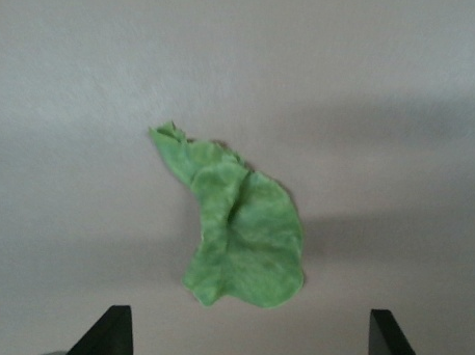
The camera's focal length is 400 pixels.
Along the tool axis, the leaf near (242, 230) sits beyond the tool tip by 11 centimeters.
